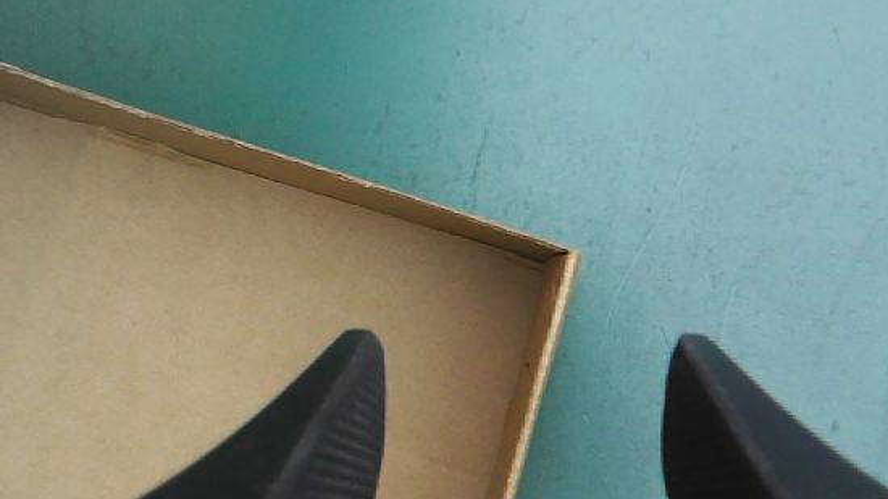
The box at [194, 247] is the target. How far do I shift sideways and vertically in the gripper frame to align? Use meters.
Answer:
The gripper should go 0.144 meters to the left and 0.081 meters down.
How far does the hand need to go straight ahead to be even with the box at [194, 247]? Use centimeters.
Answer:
Approx. 21.9 centimeters.
